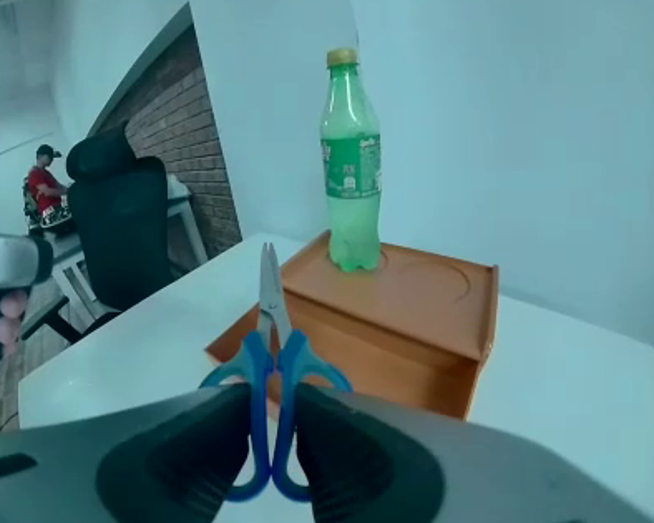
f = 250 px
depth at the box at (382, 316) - 25.2 cm
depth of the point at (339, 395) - 9.0 cm
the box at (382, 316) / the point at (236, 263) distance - 34.2 cm
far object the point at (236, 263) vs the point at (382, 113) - The point at (236, 263)
